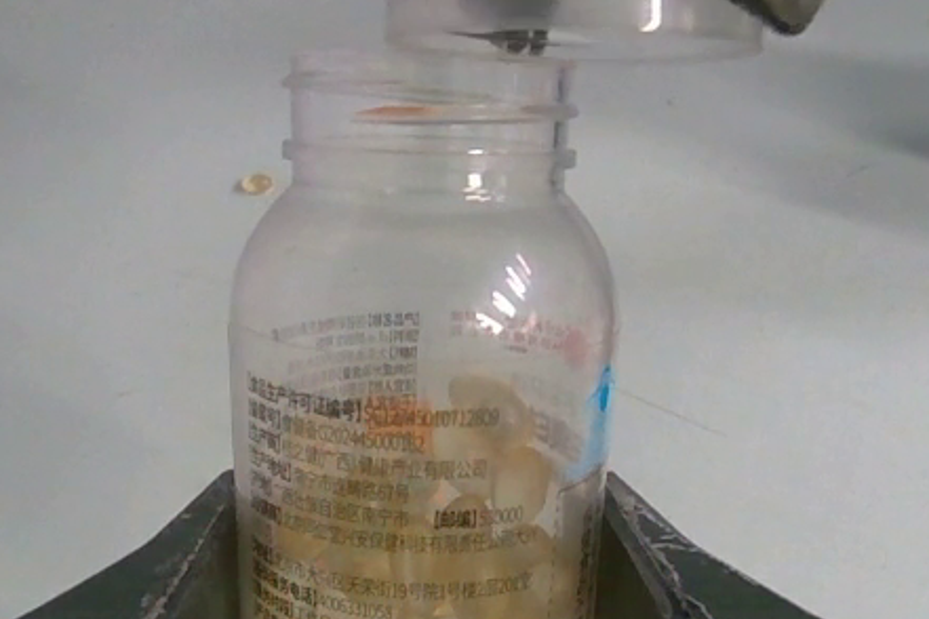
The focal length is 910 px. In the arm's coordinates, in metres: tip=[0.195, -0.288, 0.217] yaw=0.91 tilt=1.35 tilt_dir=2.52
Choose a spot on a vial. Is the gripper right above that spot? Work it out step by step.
Vial: at (424, 287)
Where the gripper would land: (430, 493)
Gap right in the image ≈ 0.008 m
Gap up in the image ≈ 0.003 m
Image right, in the arm's axes = (cos(yaw), sin(yaw)) = (cos(0.91), sin(0.91)) = (0.614, 0.790)
Image up, in the arm's axes = (-sin(yaw), cos(yaw)) = (-0.790, 0.614)
Move = gap right * image right + gap up * image up = 0.008 * (0.614, 0.790) + 0.003 * (-0.790, 0.614) = (0.003, 0.008) m
Target = tip + move = (0.195, -0.288) + (0.003, 0.008) = (0.198, -0.280) m
Length of the move = sqrt(0.003^2 + 0.008^2) = 0.009 m
Lined up (within 0.02 m)? 0.009 < 0.02, so yes
